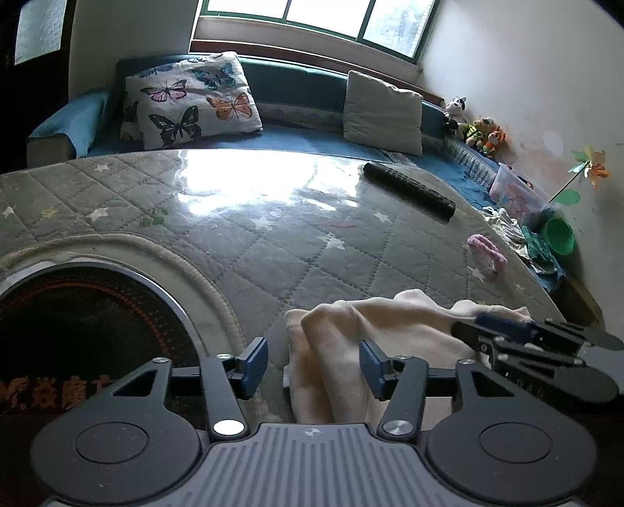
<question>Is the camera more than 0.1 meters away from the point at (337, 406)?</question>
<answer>yes</answer>
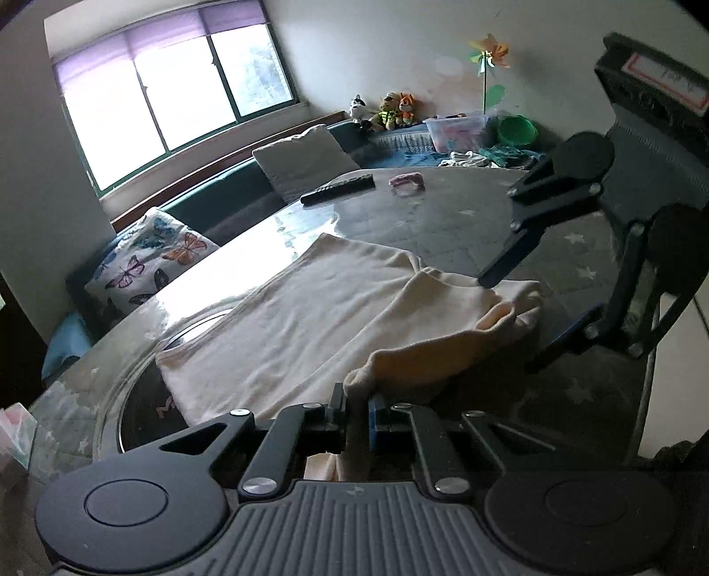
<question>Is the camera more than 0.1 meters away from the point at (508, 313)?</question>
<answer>yes</answer>
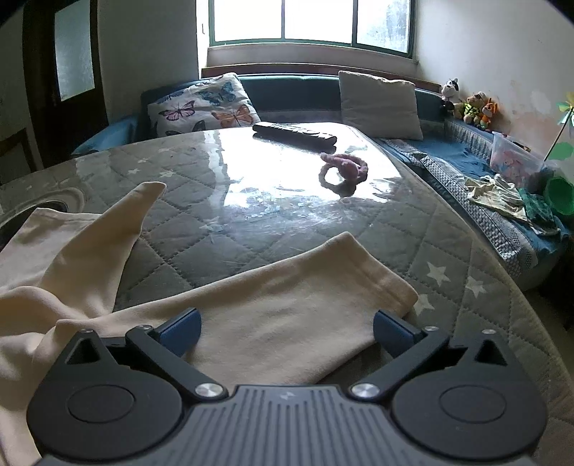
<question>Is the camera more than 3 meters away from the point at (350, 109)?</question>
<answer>no</answer>
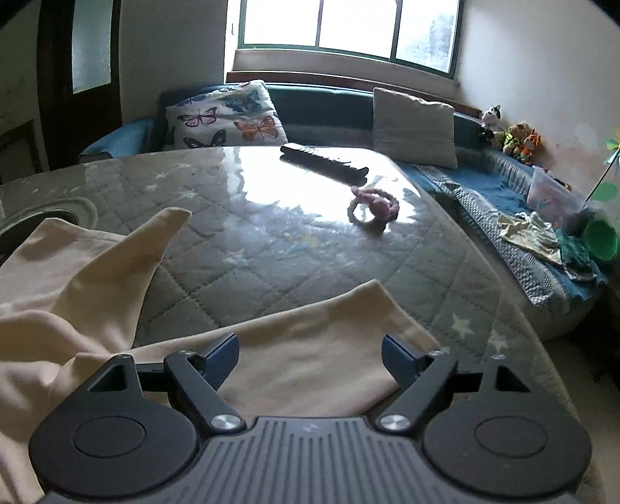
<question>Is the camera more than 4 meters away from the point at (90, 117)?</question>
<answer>no</answer>
